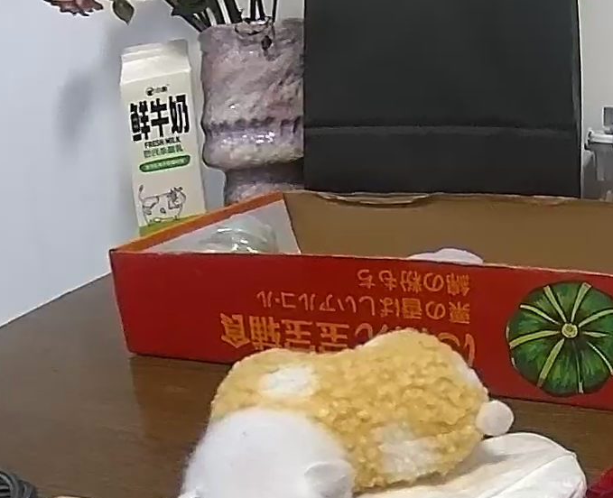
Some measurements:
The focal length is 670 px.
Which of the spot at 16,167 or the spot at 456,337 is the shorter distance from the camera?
the spot at 456,337
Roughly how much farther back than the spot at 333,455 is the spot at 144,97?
0.459 meters
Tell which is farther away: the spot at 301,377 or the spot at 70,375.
the spot at 70,375
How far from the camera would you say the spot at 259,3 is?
0.626 meters
